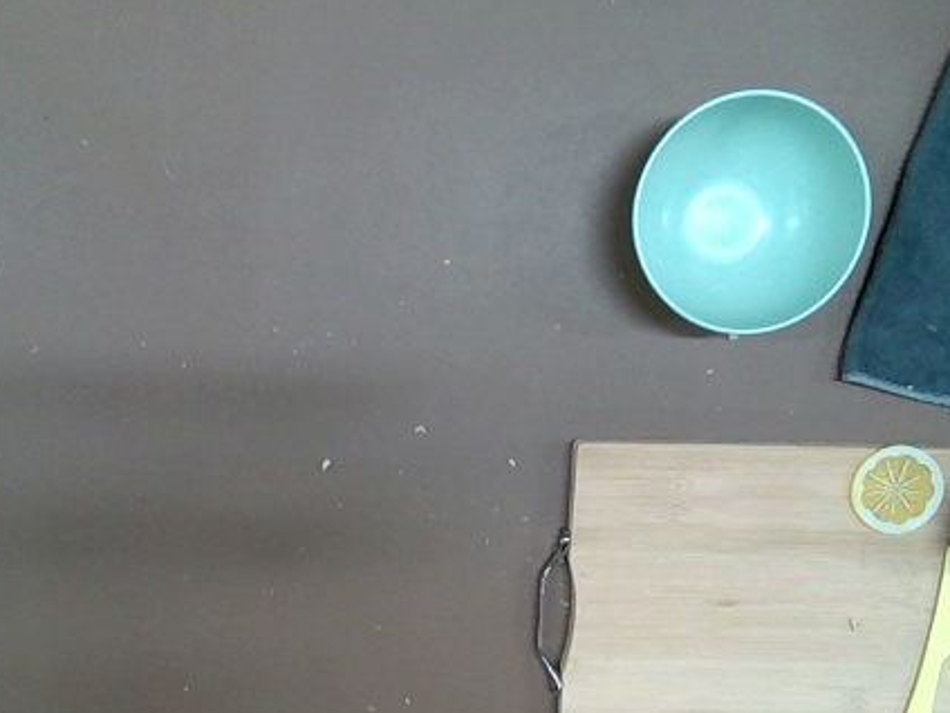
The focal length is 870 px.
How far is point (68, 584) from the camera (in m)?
0.600
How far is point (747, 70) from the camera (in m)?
0.522
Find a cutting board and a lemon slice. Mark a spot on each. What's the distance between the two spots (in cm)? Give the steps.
Cutting board: at (749, 626), depth: about 57.9 cm
Lemon slice: at (899, 485), depth: about 55.4 cm
Gap in the image plane: about 12.9 cm
Depth gap = 57.9 - 55.4 = 2.5 cm
Distance = sqrt(gap in the image plane^2 + depth gap^2) = sqrt(12.9^2 + 2.5^2) = 13.1 cm
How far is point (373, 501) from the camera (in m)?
0.582
